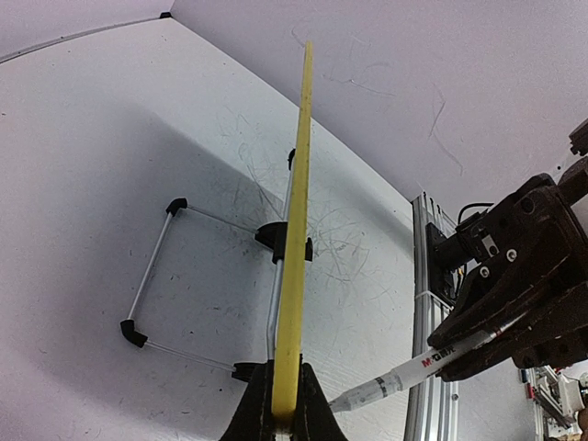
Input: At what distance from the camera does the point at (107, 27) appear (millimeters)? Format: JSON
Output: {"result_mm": 446}
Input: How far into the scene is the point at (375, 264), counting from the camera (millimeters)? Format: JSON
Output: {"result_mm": 464}
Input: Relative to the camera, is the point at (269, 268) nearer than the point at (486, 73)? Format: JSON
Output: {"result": true}
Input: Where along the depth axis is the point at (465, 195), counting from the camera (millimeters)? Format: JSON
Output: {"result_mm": 666}
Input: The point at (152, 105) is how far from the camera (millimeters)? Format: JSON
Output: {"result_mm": 383}
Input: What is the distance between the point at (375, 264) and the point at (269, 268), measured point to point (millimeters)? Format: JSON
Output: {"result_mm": 197}
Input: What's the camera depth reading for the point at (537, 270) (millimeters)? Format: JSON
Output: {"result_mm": 101}
